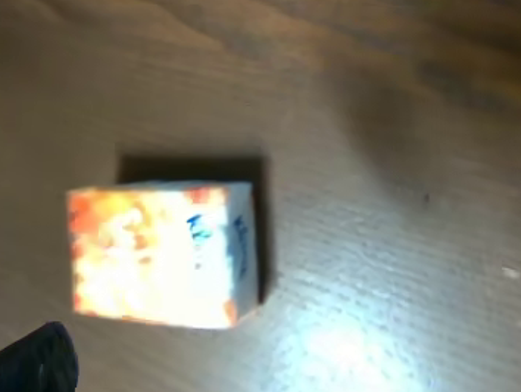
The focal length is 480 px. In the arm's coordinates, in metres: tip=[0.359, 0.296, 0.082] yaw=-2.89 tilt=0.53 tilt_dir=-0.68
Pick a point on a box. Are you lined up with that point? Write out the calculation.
Box: pixel (165, 254)
Going straight down, the gripper lands at: (385, 270)
Error right in the picture ≈ -0.076 m
Error up in the picture ≈ 0.007 m
Picture right, in the arm's axes = (cos(yaw), sin(yaw)) = (cos(-2.89), sin(-2.89)) = (-0.969, -0.249)
Picture up, in the arm's axes = (-sin(yaw), cos(yaw)) = (0.249, -0.969)
Move = error right × picture right + error up × picture up = -0.076 × (-0.969, -0.249) + 0.007 × (0.249, -0.969) = (0.075, 0.012) m
New position = tip + move = (0.359, 0.296) + (0.075, 0.012) = (0.434, 0.308) m
Length of the move = √(0.075² + 0.012²) = 0.076 m
Lined up (within 0.02 m)? 0.076 ≥ 0.02, so no
